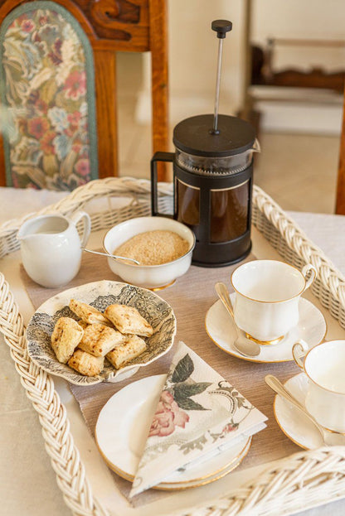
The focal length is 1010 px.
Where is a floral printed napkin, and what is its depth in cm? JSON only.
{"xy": [193, 420], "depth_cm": 109.1}
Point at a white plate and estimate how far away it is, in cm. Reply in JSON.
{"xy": [134, 432], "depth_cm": 109.3}
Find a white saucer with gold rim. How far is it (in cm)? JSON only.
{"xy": [271, 352], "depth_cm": 120.4}
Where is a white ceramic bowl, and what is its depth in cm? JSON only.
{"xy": [148, 271], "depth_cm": 129.6}
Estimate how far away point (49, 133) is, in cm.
172.4
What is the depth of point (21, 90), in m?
1.70
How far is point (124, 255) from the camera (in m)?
1.33
